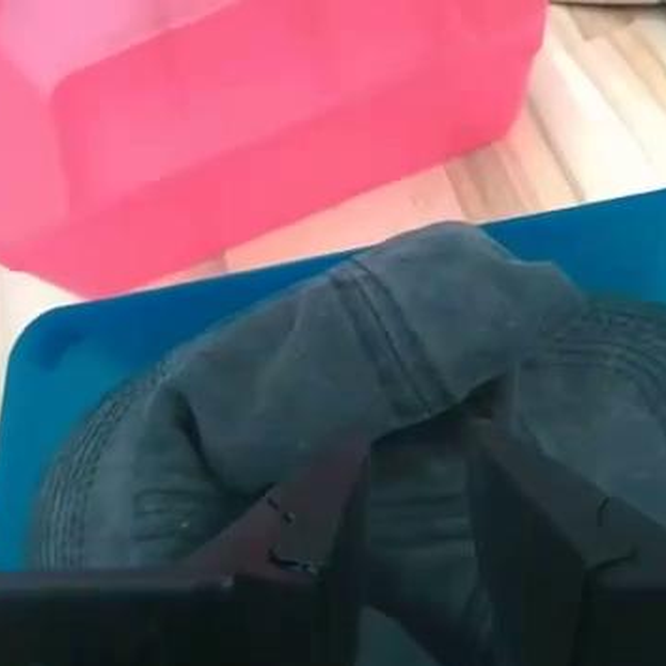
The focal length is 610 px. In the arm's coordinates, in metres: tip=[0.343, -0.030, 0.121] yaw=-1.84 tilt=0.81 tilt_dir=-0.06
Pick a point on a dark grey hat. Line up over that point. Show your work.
Dark grey hat: at (411, 377)
Where the gripper would land: (445, 490)
Error right in the picture ~ -0.005 m
Error up in the picture ~ 0.021 m
Picture right, in the arm's axes = (cos(yaw), sin(yaw)) = (cos(-1.84), sin(-1.84)) = (-0.266, -0.964)
Picture up, in the arm's axes = (-sin(yaw), cos(yaw)) = (0.964, -0.266)
Move = error right * picture right + error up * picture up = -0.005 * (-0.266, -0.964) + 0.021 * (0.964, -0.266) = (0.022, -0.001) m
Goal = tip + move = (0.343, -0.030) + (0.022, -0.001) = (0.365, -0.031) m
Length of the move = sqrt(0.022**2 + (-0.001)**2) = 0.022 m
Lined up before the move (within 0.02 m)? 0.022 >= 0.02, so no
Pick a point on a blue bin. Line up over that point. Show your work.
Blue bin: at (651, 236)
Where the gripper would land: (445, 490)
Error right in the picture ~ 0.069 m
Error up in the picture ~ 0.088 m
Picture right, in the arm's axes = (cos(yaw), sin(yaw)) = (cos(-1.84), sin(-1.84)) = (-0.266, -0.964)
Picture up, in the arm's axes = (-sin(yaw), cos(yaw)) = (0.964, -0.266)
Move = error right * picture right + error up * picture up = 0.069 * (-0.266, -0.964) + 0.088 * (0.964, -0.266) = (0.066, -0.090) m
Goal = tip + move = (0.343, -0.030) + (0.066, -0.090) = (0.409, -0.120) m
Length of the move = sqrt(0.066**2 + (-0.090)**2) = 0.112 m
Lined up before the move (within 0.02 m)? 0.112 >= 0.02, so no
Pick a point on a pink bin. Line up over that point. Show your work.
Pink bin: at (221, 104)
Where the gripper would land: (445, 490)
Error right in the picture ~ -0.121 m
Error up in the picture ~ 0.231 m
Picture right, in the arm's axes = (cos(yaw), sin(yaw)) = (cos(-1.84), sin(-1.84)) = (-0.266, -0.964)
Picture up, in the arm's axes = (-sin(yaw), cos(yaw)) = (0.964, -0.266)
Move = error right * picture right + error up * picture up = -0.121 * (-0.266, -0.964) + 0.231 * (0.964, -0.266) = (0.255, 0.055) m
Goal = tip + move = (0.343, -0.030) + (0.255, 0.055) = (0.598, 0.025) m
Length of the move = sqrt(0.255**2 + 0.055**2) = 0.261 m
Lined up before the move (within 0.02 m)? 0.261 >= 0.02, so no
